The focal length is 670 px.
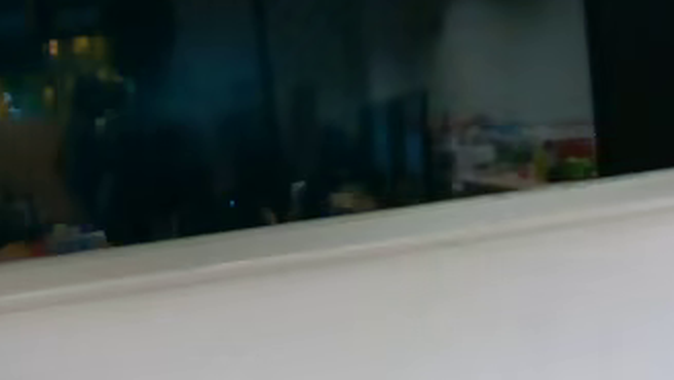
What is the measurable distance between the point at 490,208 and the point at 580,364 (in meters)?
0.159

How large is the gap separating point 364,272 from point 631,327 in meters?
0.243

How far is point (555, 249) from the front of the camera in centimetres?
57.5

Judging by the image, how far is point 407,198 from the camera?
0.585 m

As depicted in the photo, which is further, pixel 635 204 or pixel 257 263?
pixel 635 204

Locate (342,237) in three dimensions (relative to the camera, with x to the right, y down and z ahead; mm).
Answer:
(3, 39, 541)

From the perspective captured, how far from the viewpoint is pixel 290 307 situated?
52.7 cm

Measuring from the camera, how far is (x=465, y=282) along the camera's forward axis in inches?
22.01

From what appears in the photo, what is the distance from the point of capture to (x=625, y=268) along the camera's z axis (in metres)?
0.591

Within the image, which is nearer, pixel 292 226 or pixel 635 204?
pixel 292 226

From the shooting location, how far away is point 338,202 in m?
0.571

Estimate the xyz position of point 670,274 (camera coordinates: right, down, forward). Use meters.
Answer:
(0.282, 0.073, 0.602)

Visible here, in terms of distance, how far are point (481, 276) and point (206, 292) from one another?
0.739ft

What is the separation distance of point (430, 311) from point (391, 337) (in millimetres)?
39

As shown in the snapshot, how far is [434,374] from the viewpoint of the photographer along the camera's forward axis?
560 millimetres

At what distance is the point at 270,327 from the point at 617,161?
34.2 centimetres

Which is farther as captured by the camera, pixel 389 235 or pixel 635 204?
pixel 635 204

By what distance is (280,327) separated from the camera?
527 millimetres

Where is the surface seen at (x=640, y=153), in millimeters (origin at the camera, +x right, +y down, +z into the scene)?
(265, -31, 628)

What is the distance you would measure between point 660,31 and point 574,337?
0.904ft

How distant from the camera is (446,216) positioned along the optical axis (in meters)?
0.560
